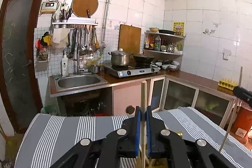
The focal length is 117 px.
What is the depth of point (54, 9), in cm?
85.2
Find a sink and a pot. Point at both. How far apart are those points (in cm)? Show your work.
Sink: pixel (78, 81), depth ≈ 106.6 cm
Pot: pixel (120, 58), depth ≈ 133.6 cm
Gap in the image plane ≈ 47.2 cm
Depth gap = 133.6 - 106.6 = 27.0 cm
Distance = √(gap in the image plane² + depth gap²) = √(47.2² + 27.0²) = 54.4 cm
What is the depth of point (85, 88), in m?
0.92
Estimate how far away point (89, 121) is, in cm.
51.7
